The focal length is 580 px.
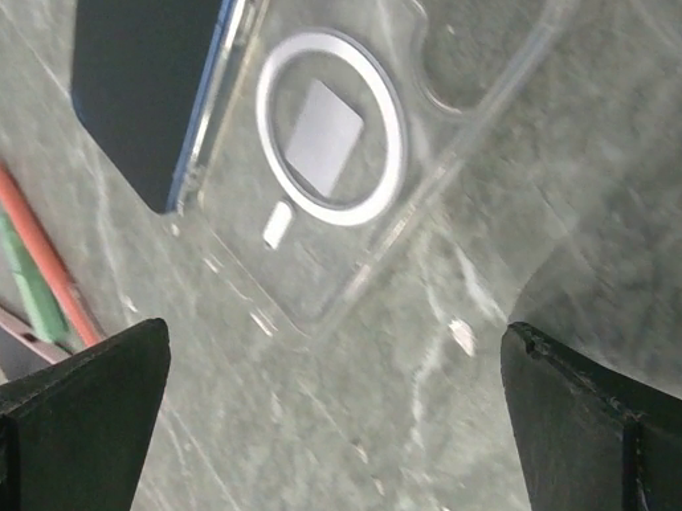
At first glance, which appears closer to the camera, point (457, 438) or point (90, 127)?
point (457, 438)

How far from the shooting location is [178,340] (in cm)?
27.8

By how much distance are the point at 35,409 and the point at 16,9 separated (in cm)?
23.6

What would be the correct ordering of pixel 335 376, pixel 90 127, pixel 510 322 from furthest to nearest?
pixel 90 127 > pixel 335 376 > pixel 510 322

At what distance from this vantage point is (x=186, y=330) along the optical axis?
0.882 ft

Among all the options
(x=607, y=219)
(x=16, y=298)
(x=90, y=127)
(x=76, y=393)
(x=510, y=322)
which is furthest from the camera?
(x=16, y=298)

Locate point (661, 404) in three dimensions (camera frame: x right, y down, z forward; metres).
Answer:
(0.049, 0.023, 0.086)

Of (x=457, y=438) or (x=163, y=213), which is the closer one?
(x=457, y=438)

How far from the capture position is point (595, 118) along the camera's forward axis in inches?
4.63

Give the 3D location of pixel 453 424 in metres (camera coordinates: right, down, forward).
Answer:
(0.035, 0.053, 0.178)

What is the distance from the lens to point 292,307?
20.9 centimetres

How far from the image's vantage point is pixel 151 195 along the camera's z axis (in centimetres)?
22.7

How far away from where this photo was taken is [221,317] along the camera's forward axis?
24.3 centimetres

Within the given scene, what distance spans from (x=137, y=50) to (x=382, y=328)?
0.13 meters

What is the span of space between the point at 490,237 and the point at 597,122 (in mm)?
39

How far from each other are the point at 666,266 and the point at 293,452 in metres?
0.18

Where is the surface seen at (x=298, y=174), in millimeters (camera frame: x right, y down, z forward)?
(-13, -25, 180)

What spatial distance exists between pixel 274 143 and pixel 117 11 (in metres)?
0.07

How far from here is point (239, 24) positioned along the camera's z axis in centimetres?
17.0

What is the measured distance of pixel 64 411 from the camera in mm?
96

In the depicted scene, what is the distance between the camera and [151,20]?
187 mm

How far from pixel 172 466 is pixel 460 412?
0.764ft

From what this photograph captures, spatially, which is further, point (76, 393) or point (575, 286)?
point (575, 286)
